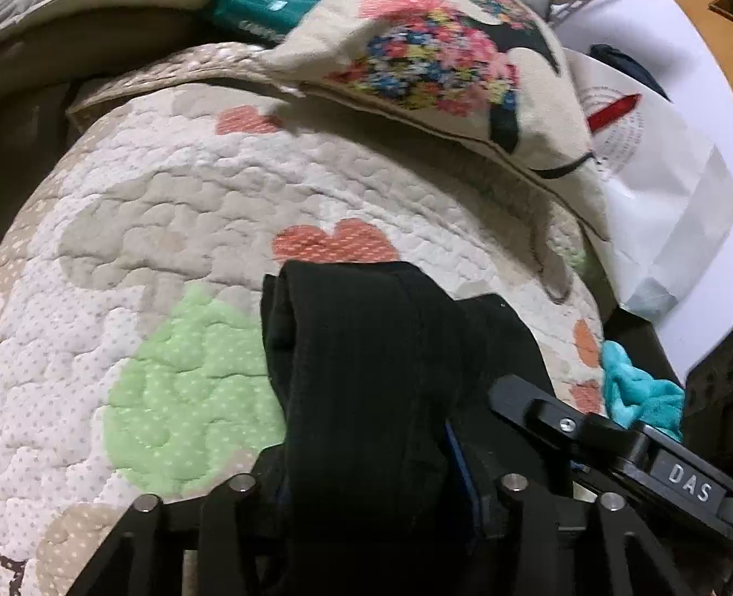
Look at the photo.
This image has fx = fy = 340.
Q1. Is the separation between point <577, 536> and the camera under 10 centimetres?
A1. yes

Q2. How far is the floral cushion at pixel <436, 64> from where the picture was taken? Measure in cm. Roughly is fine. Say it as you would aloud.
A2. twenty centimetres

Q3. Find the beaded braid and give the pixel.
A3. not in frame

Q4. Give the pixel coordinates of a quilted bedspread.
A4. <173, 223>

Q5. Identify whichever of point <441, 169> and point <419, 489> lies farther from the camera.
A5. point <441, 169>

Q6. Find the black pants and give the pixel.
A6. <360, 387>

